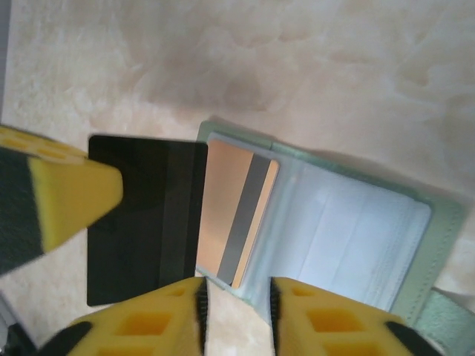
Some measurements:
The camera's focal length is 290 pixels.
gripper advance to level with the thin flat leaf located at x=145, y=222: 4.8cm
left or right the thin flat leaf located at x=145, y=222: left
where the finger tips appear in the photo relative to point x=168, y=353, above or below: above
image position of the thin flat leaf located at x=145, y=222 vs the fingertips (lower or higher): higher
